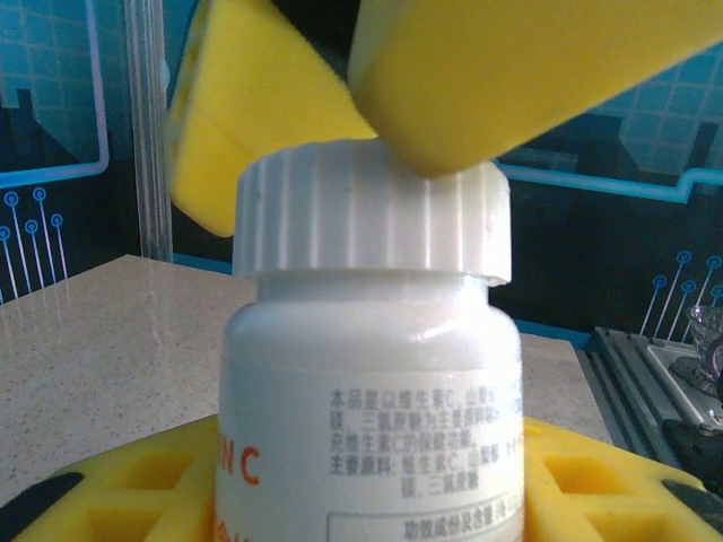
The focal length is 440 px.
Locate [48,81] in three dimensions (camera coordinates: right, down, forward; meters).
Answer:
(-0.393, -0.237, 0.546)

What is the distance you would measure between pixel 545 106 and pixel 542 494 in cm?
5.1

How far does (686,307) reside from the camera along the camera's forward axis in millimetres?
602

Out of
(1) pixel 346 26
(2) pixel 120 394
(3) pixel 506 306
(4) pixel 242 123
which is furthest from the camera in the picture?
(3) pixel 506 306

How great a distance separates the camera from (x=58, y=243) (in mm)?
603

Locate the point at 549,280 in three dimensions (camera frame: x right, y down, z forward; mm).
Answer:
(273, 15, 637)

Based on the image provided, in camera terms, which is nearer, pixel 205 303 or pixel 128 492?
pixel 128 492

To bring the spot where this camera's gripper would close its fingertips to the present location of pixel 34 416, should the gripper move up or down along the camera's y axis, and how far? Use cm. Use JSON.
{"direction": "down", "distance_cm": 8.9}

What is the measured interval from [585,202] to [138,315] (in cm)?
60.5

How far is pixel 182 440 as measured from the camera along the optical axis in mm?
74

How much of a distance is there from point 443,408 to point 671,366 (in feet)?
2.07

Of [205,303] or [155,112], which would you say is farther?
[155,112]

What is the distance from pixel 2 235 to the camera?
1.724 feet

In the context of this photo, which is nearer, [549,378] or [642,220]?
[549,378]

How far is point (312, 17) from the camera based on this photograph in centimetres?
11.2

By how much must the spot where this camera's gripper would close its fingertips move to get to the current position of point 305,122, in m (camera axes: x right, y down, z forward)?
(-0.015, -0.070, 0.014)

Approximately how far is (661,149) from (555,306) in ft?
0.81

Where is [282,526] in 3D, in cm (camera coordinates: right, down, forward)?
(-0.8, 2.6, 4.5)

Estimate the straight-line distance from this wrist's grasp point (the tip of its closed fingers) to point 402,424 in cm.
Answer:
5.2

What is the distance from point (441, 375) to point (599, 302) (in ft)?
2.21

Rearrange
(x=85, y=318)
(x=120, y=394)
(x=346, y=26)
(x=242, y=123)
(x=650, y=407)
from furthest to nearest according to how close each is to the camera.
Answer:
1. (x=85, y=318)
2. (x=650, y=407)
3. (x=120, y=394)
4. (x=346, y=26)
5. (x=242, y=123)

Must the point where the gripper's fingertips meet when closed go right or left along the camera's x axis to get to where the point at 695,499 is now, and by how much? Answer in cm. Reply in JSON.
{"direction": "right", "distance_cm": 4.4}

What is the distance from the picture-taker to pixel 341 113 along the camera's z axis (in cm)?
11.4

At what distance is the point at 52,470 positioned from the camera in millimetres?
320

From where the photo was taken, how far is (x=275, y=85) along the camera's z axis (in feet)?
0.34

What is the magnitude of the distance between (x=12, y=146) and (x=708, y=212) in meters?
0.87

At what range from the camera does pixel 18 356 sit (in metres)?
0.44
